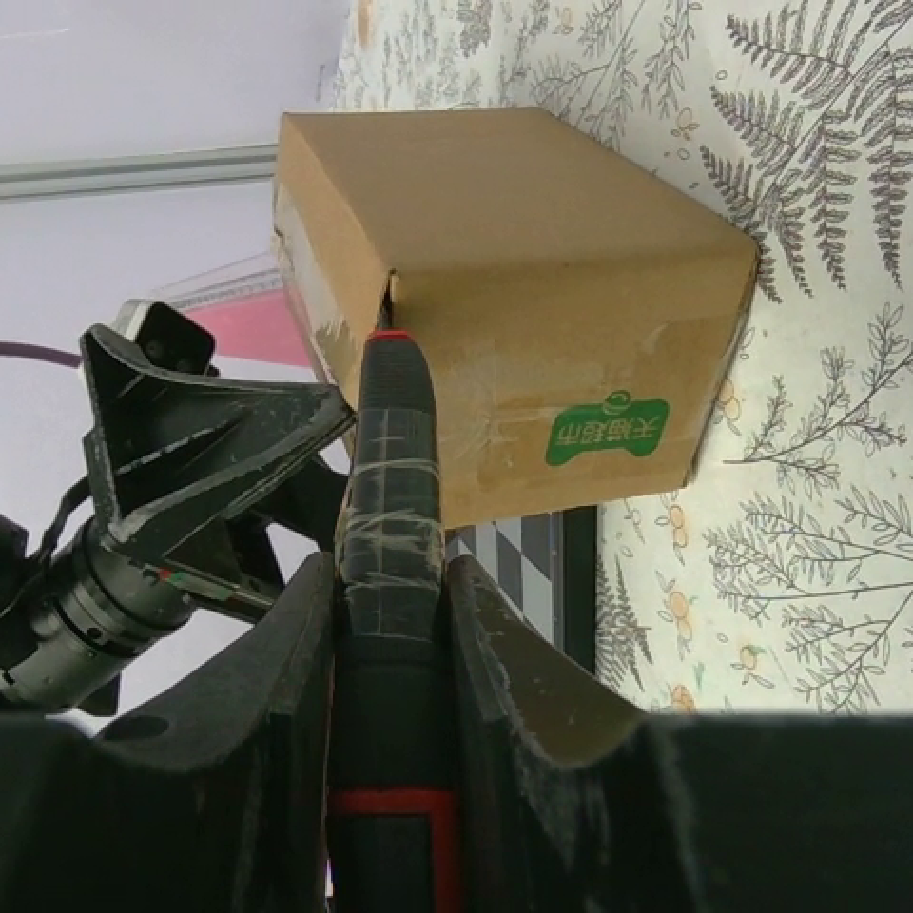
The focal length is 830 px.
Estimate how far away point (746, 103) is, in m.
0.243
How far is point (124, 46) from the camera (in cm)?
74.1
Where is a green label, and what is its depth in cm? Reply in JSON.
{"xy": [619, 423], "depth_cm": 27.4}
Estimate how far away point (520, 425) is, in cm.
26.3
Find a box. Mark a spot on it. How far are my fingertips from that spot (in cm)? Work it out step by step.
Where the fingertips would meet: pixel (395, 567), depth ≈ 14.9 cm
Box: pixel (562, 280), depth ≈ 23.2 cm
Ahead = object depth − fingertip depth = 23.2 − 14.9 = 8.3 cm
Right of the fingertips ≈ 4.7 cm
Down from the fingertips ≈ -7.1 cm
Total distance = √(ahead² + right² + down²) = √(8.3² + 4.7² + (-7.1)²) = 11.9 cm
